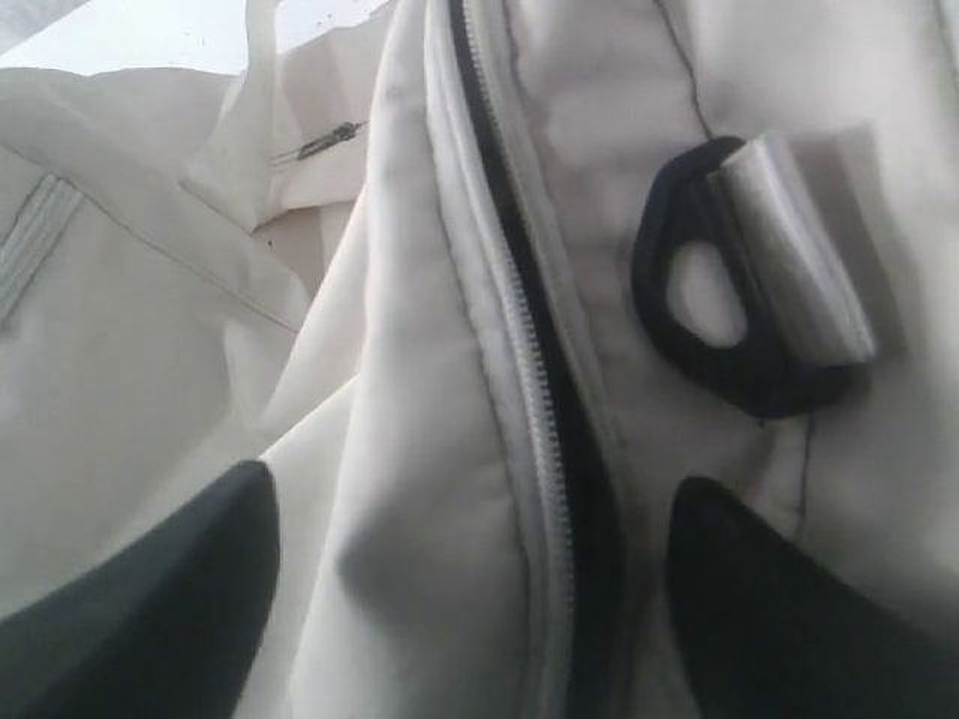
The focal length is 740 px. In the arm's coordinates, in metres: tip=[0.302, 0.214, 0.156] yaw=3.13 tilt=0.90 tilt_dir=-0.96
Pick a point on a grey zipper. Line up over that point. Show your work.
Grey zipper: pixel (41, 220)
Spot straight below the gripper: (473, 525)
Gap right in the picture: about -0.209 m
Gap up in the picture: about 0.121 m
Picture right, in the arm's axes = (cos(yaw), sin(yaw)) = (cos(3.13), sin(3.13)) = (-1.000, 0.012)
Picture up, in the arm's axes = (-sin(yaw), cos(yaw)) = (-0.012, -1.000)
Move = gap right * picture right + gap up * picture up = -0.209 * (-1.000, 0.012) + 0.121 * (-0.012, -1.000) = (0.208, -0.124) m
Target = tip + move = (0.302, 0.214) + (0.208, -0.124) = (0.510, 0.090) m
Length of the move = sqrt(0.208^2 + (-0.124)^2) = 0.242 m
Lined up to begin with (within 0.02 m)? 0.242 >= 0.02, so no
